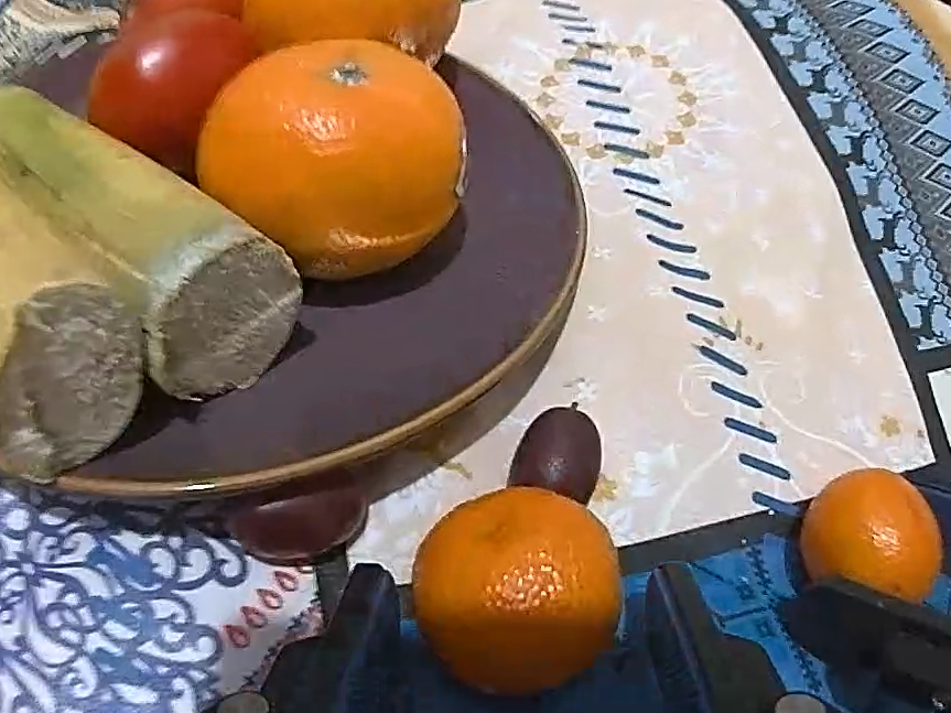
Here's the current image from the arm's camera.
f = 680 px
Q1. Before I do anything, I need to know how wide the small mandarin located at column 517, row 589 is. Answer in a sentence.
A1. I'd estimate 4 cm.

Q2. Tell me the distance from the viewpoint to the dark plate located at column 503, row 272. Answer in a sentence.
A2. It's roughly 16 cm from the lens.

